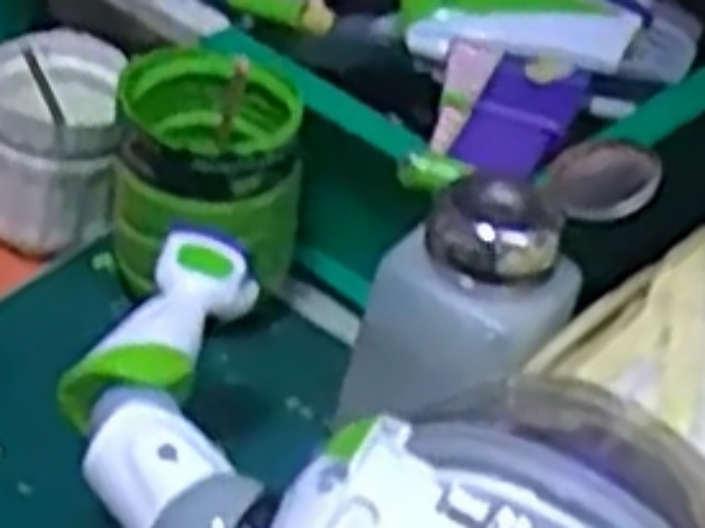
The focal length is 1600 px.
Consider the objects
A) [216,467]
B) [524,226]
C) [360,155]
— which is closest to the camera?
[216,467]

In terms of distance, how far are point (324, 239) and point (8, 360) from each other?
0.123 m

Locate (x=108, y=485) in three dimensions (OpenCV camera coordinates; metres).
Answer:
(-0.062, 0.057, 0.411)

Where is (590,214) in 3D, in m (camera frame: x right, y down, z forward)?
(0.069, -0.015, 0.476)

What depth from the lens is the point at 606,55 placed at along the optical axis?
592 millimetres

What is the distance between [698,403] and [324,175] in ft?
0.557

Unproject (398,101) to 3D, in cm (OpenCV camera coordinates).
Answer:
(1.9, -6.8, 66.7)

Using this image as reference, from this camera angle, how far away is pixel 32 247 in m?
0.584

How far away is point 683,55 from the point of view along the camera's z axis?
601 millimetres

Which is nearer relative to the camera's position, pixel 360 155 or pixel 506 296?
pixel 506 296

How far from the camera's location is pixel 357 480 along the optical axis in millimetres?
388

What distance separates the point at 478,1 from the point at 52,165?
0.172 metres

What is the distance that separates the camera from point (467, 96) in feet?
1.835

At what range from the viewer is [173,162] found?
510 mm

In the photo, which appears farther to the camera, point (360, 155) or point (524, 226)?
point (360, 155)

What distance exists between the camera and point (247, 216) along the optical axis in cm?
52.7

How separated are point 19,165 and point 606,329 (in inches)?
8.64

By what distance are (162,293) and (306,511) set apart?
9.5cm

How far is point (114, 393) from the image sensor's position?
1.397 ft

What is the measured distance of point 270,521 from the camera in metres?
0.392

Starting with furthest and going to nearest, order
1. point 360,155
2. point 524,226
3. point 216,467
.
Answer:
point 360,155
point 524,226
point 216,467

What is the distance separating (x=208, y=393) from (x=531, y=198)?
0.134 metres

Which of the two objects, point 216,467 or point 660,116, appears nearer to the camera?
point 216,467
